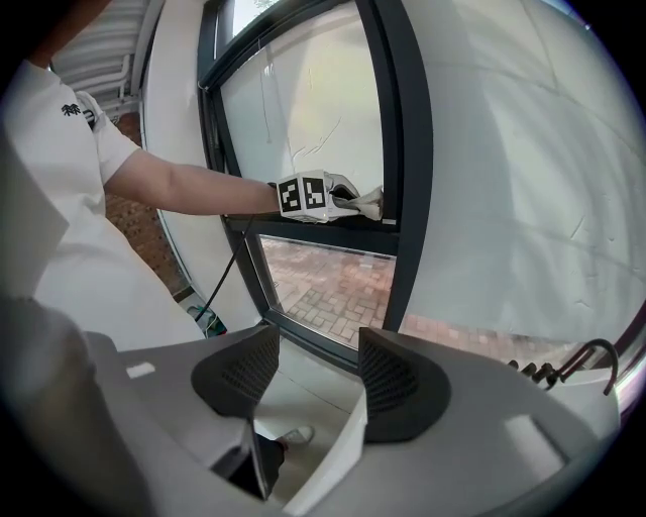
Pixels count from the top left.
Between the post at (408, 182) and the spot at (299, 371), the one more in the foreground is the post at (408, 182).
The straight-line distance between the spot at (414, 192) and the post at (408, 182) is 2.4 centimetres.
The straight-line distance between the spot at (354, 180) and the spot at (412, 270) is 32.2 centimetres.
From the lens, the spot at (414, 192) is about 27.3 centimetres away.
The additional distance from the camera to the spot at (347, 195), beyond the spot at (404, 157), is 9.1 centimetres.
